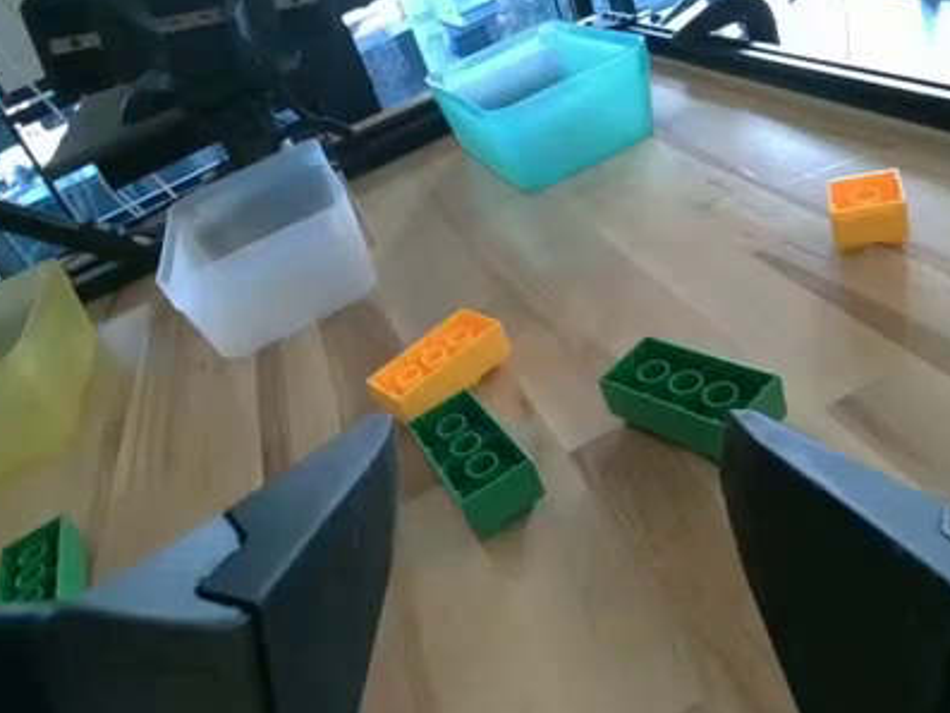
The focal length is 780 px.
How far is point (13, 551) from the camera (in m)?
0.353
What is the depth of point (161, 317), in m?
0.605
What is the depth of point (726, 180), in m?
0.466
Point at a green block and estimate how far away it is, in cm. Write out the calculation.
Position in the image: (676, 388)
Edge pixels: (679, 444), (707, 355)
Apparent size = sqrt((707 - 679)^2 + (444 - 355)^2) = 93 px
True size ≈ 3.7 cm
Depth = focal length * true size / apparent size = 780 * 3.7 / 93 = 31.0 cm
